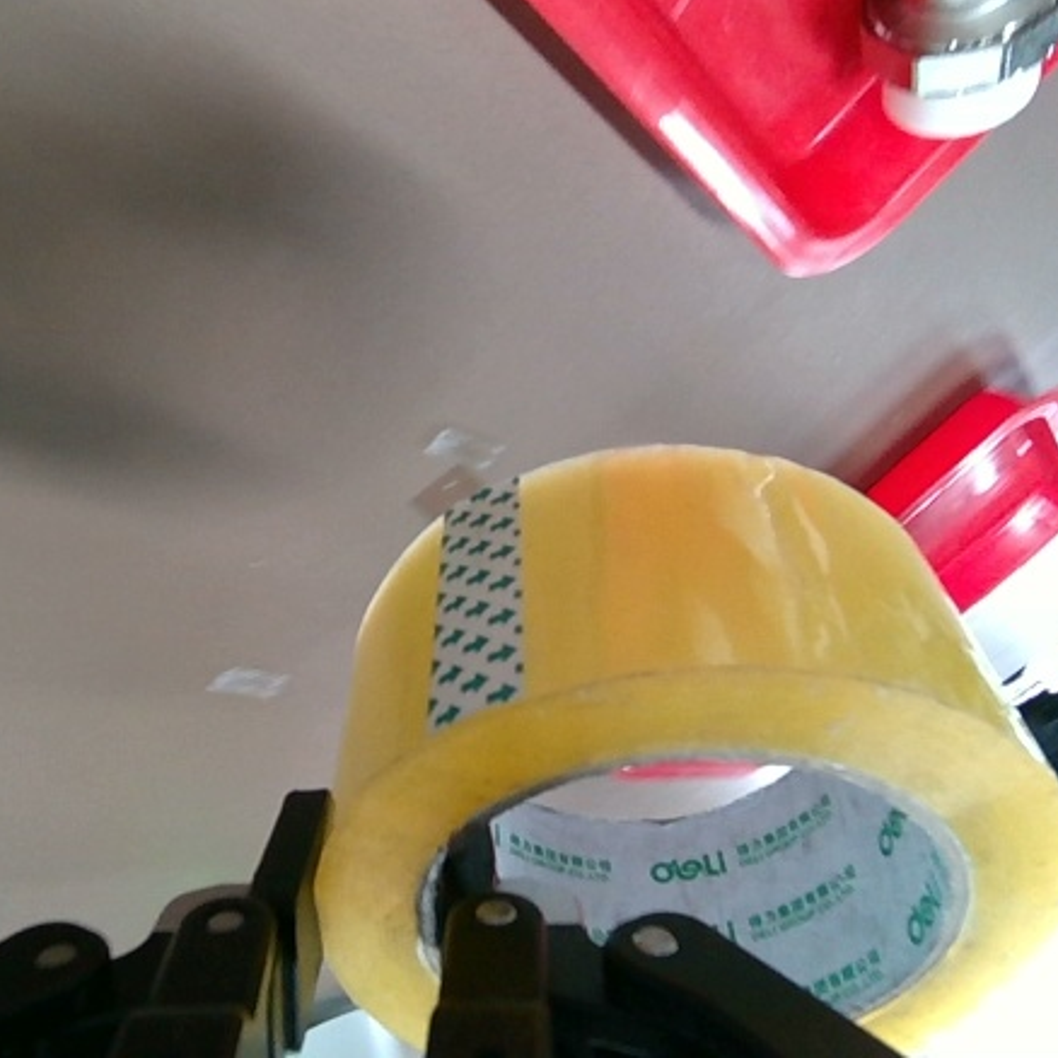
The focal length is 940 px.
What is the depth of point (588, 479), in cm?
14.3
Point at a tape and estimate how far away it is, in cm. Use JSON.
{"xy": [713, 612], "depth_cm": 11.7}
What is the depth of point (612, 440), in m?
0.369
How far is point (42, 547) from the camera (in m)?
0.272
